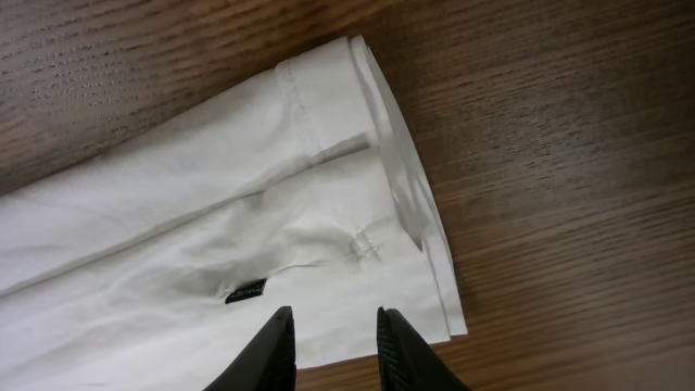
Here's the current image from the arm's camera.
How far apart are the jaw tips and the small dark tag?
A. 0.101 m B. 0.052 m
A
